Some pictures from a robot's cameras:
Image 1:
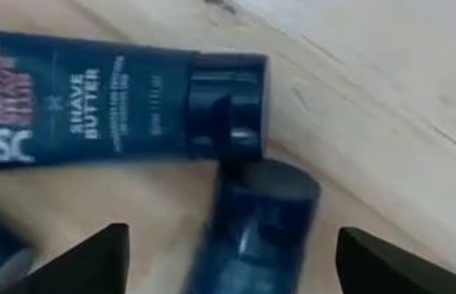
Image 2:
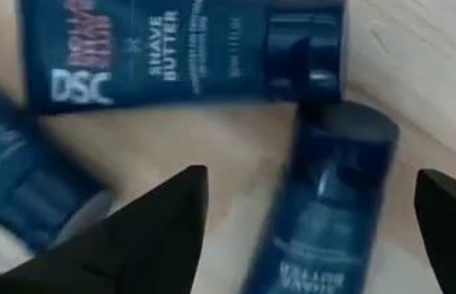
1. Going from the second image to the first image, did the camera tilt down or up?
Up
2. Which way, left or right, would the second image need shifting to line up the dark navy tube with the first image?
Left
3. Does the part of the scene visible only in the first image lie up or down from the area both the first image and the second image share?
Up
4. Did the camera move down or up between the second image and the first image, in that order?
Up
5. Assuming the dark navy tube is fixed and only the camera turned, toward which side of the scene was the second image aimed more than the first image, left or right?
Left
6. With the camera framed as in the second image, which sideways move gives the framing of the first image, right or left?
Right
